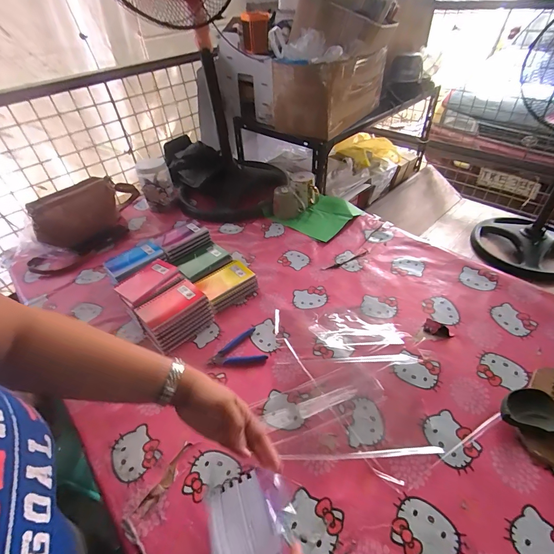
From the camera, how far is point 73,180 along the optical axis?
1.023 meters

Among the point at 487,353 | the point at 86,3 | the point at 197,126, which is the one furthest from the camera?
the point at 86,3

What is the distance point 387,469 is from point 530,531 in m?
0.185

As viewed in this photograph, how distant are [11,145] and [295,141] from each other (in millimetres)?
839

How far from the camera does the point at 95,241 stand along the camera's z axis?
966 millimetres

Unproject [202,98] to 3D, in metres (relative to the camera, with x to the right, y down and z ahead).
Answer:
(-0.272, -0.651, 1.156)

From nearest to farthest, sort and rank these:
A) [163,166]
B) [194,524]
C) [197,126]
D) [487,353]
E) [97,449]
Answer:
[194,524], [97,449], [487,353], [163,166], [197,126]

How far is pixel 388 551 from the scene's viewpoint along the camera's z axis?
0.419 m

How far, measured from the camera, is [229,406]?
1.303ft

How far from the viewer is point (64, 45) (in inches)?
60.55

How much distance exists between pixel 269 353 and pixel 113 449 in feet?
1.033

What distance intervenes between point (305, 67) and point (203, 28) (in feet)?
0.932

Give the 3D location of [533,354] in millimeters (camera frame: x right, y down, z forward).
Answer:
(488, 148, 603)

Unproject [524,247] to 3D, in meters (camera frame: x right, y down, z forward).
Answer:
(0.963, -0.113, 1.236)

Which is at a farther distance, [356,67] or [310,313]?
[356,67]

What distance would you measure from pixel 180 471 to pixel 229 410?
20.6 centimetres

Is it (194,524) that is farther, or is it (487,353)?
(487,353)

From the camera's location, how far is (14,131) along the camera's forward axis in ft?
2.884

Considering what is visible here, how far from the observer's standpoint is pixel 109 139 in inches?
41.47

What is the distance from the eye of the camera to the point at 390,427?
1.746 feet

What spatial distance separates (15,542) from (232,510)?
0.227 metres

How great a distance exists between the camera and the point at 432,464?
0.485 meters

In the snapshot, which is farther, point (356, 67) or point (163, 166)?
point (163, 166)
